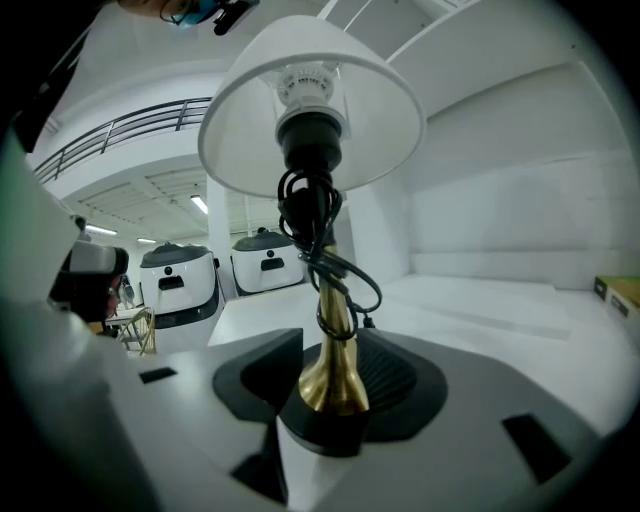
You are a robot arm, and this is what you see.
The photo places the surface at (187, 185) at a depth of 2.246m.
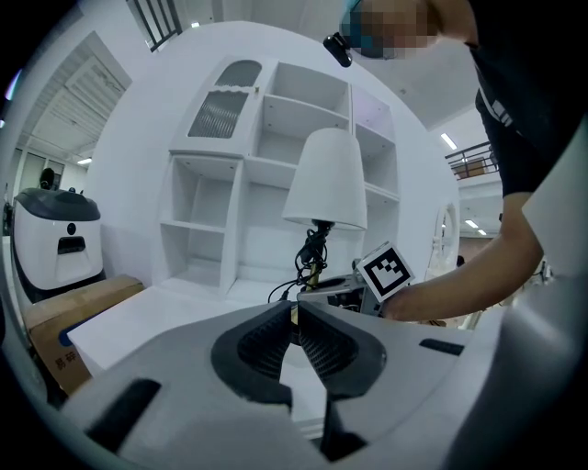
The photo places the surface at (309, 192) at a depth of 0.213m.
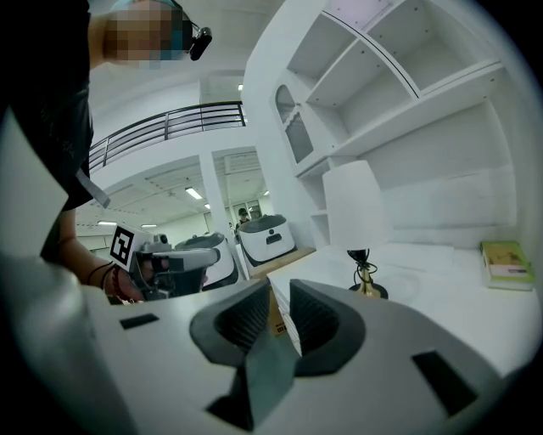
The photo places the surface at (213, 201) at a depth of 1.830m.
